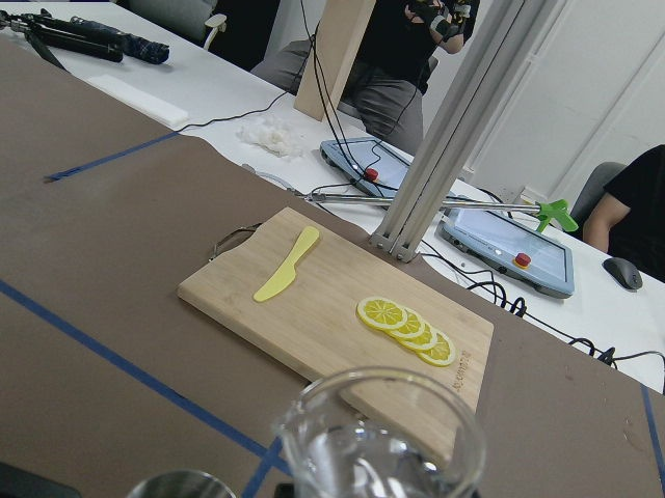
* **more distant: the point at column 601, row 63 or the point at column 362, row 212:** point at column 601, row 63
* **the point at column 420, row 42 range from camera (feet):** 5.1
* **lens-to-point at column 514, row 175 distance (feet):** 8.2
* **the point at column 521, row 127 observed depth (feet):** 7.8
* **farther item, the point at column 558, row 146 vs the point at column 420, row 190:** point at column 558, row 146
* **distance from the point at column 521, row 127 to the point at column 420, row 42 (feet):** 3.5
